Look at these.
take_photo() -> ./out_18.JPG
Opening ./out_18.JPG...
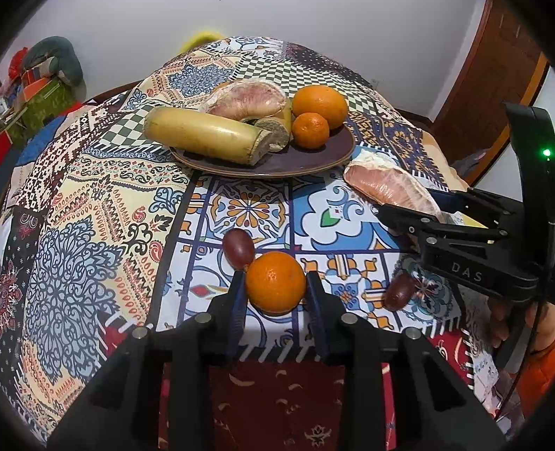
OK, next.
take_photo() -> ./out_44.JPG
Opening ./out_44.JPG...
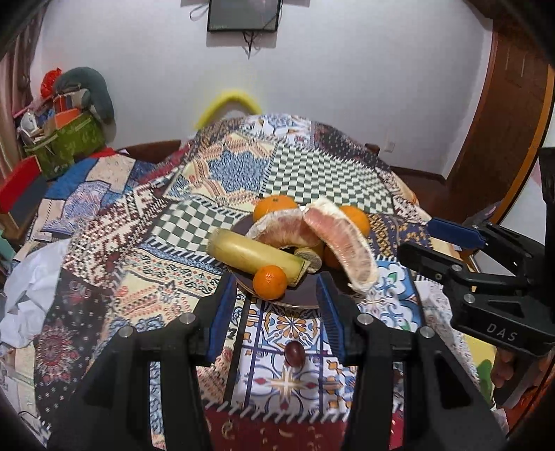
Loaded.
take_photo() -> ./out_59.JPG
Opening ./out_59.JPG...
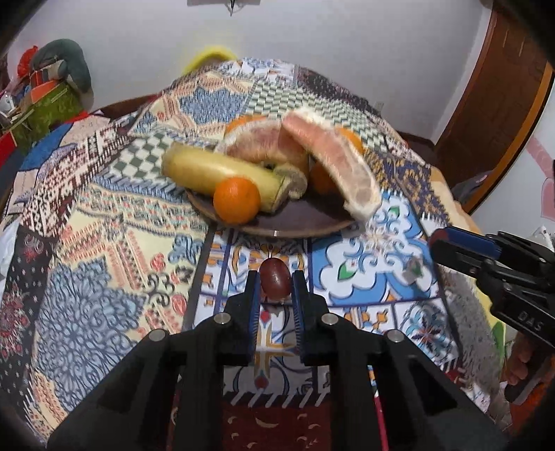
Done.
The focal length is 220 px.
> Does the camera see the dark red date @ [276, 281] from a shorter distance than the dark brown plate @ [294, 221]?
yep
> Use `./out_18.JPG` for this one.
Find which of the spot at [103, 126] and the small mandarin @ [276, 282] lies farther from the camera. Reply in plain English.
Between the spot at [103, 126] and the small mandarin @ [276, 282], the one lying at greater depth is the spot at [103, 126].
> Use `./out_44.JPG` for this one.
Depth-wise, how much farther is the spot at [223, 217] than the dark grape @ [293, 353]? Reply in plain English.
Relative to the dark grape @ [293, 353], the spot at [223, 217] is further back by 0.152 m.
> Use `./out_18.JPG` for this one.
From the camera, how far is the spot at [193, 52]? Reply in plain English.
Along the camera's viewing axis, the spot at [193, 52] is 0.327 m out.
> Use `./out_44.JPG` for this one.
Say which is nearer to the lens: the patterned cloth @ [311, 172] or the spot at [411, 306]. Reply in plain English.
Depth-wise, of the patterned cloth @ [311, 172] and the spot at [411, 306], the nearer is the spot at [411, 306].
